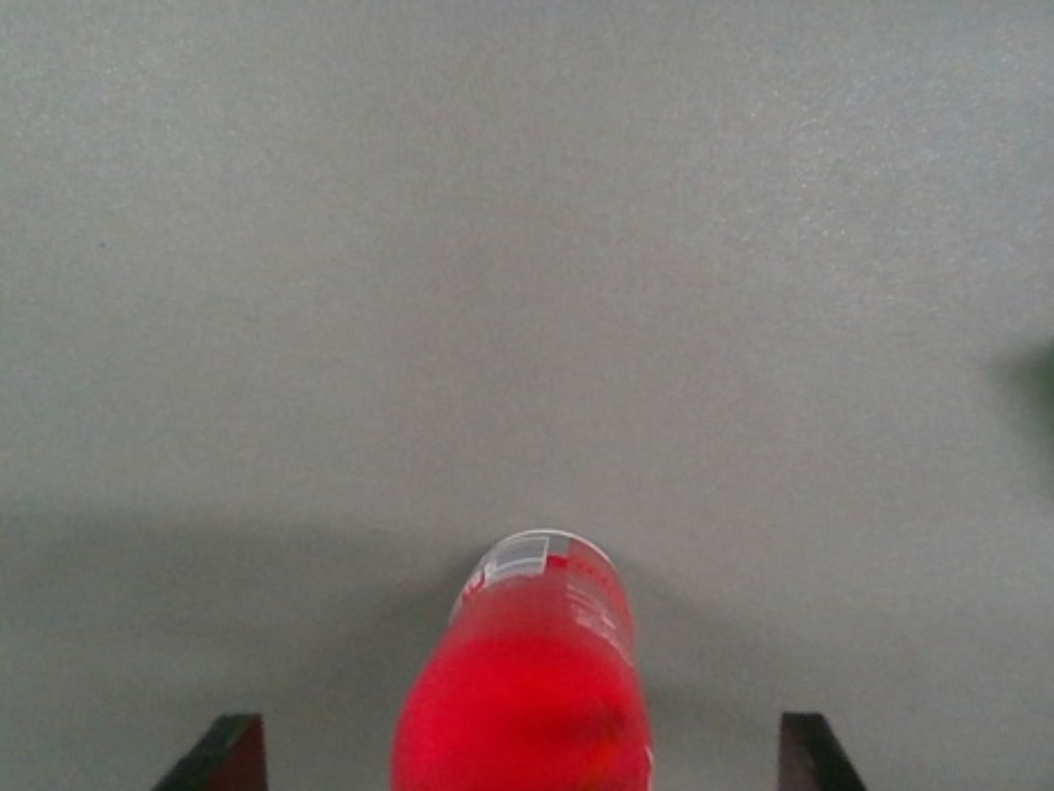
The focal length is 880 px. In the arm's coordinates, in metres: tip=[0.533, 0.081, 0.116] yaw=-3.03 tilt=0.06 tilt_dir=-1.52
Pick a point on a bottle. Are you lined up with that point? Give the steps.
Bottle: at (517, 757)
Where the gripper would land: (513, 730)
Gap right in the picture ≈ 0.001 m
Gap up in the picture ≈ -0.003 m
Picture right, in the arm's axes = (cos(yaw), sin(yaw)) = (cos(-3.03), sin(-3.03)) = (-0.994, -0.111)
Picture up, in the arm's axes = (-sin(yaw), cos(yaw)) = (0.111, -0.994)
Move = gap right · picture right + gap up · picture up = 0.001 · (-0.994, -0.111) + (-0.003) · (0.111, -0.994) = (-0.001, 0.003) m
Goal = tip + move = (0.533, 0.081) + (-0.001, 0.003) = (0.532, 0.084) m
Distance to move = √((-0.001)² + 0.003²) = 0.003 m
Lined up (within 0.02 m)? 0.003 < 0.02, so yes
